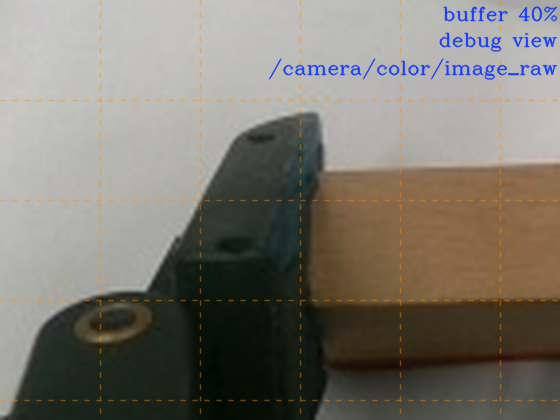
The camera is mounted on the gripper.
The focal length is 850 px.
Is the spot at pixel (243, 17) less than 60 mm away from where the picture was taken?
No

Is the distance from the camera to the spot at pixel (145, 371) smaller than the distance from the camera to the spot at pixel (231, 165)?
Yes

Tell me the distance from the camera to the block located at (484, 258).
Roughly 83 mm

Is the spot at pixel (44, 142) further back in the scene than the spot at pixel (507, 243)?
Yes

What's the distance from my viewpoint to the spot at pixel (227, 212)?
Roughly 81 mm

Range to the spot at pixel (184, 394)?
Roughly 65 mm

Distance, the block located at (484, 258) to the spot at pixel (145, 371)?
Roughly 35 mm

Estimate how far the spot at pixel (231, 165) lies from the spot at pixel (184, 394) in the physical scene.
Roughly 33 mm

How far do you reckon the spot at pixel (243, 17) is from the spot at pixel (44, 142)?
Roughly 33 mm

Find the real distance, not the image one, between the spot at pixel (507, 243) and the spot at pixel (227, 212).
Roughly 28 mm

